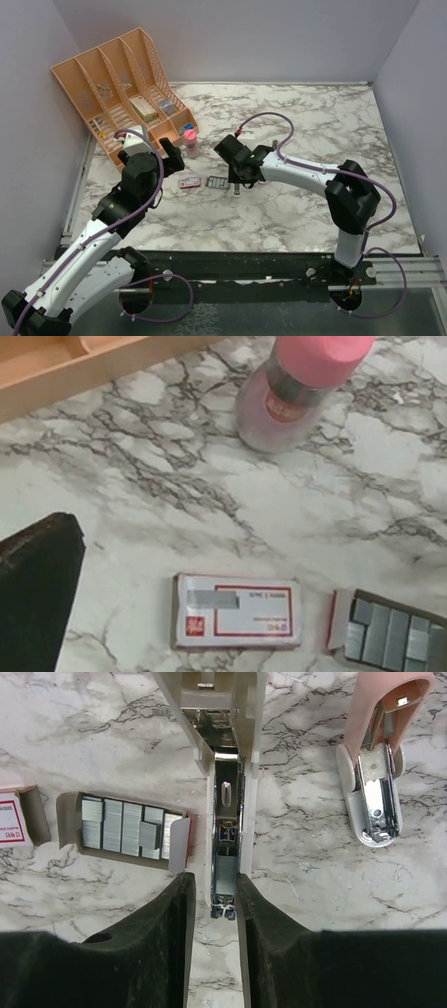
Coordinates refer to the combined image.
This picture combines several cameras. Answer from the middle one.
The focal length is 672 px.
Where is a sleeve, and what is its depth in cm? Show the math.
Location: (237, 610)
Edges: (172, 611), (301, 611)
Span in pixels = 301 − 172 = 129 px
True span ≈ 6.9 cm
Depth = focal length × true span / span in pixels = 672 × 6.9 / 129 = 35.9 cm
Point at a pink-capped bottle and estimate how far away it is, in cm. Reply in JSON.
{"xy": [305, 367], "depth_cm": 32.0}
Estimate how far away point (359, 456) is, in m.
0.439
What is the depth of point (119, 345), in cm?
36.5
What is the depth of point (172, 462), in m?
0.394
